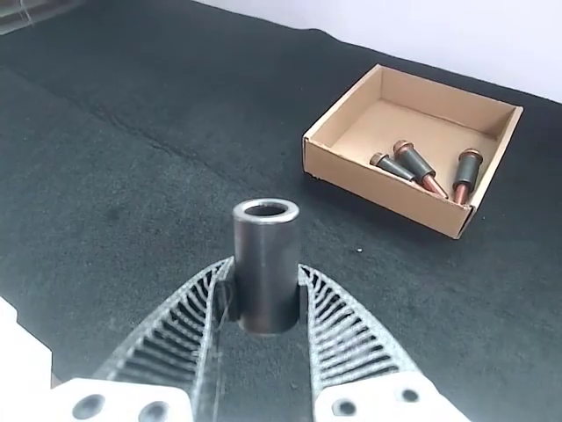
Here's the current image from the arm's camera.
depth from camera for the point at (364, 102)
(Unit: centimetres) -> The point at (364, 102) sits about 44.2 centimetres away.
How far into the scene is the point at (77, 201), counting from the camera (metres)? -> 0.369 metres from the camera.
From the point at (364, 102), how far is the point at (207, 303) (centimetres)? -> Best guess: 37.9 centimetres.
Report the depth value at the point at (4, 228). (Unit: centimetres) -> Approximately 34.9 centimetres.
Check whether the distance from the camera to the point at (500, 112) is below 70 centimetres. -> yes
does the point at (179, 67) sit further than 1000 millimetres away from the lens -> no
